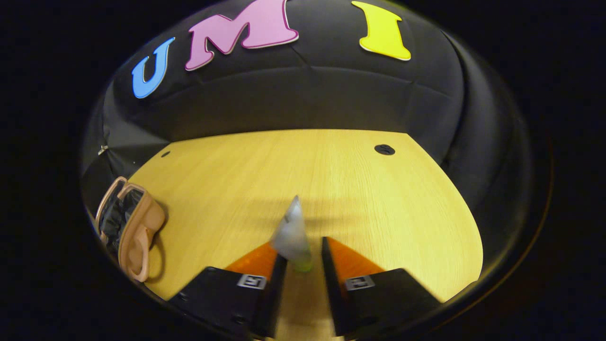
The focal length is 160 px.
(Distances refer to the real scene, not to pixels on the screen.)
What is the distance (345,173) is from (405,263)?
0.218 m

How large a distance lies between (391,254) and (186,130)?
75.2 centimetres

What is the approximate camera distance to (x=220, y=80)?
310 millimetres

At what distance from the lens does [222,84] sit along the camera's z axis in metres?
0.323

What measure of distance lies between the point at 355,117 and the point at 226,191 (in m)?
0.412

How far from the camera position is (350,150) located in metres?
0.356

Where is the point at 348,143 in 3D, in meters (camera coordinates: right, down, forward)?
(0.118, -0.092, 0.382)

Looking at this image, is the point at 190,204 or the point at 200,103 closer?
the point at 190,204

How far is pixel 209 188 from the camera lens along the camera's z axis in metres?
0.281

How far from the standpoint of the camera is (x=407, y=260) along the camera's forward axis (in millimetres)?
136

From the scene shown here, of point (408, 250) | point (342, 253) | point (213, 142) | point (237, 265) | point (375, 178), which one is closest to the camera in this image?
point (237, 265)

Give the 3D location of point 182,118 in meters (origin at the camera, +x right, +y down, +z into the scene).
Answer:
(-0.464, -0.243, 0.401)

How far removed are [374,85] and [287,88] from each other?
0.794ft

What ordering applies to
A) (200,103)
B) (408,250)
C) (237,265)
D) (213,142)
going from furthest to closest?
(213,142)
(200,103)
(408,250)
(237,265)

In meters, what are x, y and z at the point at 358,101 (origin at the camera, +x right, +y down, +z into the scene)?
(0.156, -0.234, 0.363)

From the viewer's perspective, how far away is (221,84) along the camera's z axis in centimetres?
32.3

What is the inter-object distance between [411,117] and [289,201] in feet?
1.549

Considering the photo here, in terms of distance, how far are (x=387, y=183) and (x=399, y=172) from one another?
0.187ft

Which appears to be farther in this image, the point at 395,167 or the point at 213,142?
the point at 213,142

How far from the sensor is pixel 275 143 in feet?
1.348

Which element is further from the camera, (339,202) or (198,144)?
(198,144)

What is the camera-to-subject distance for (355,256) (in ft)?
0.329

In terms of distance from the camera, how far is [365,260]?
0.303 ft
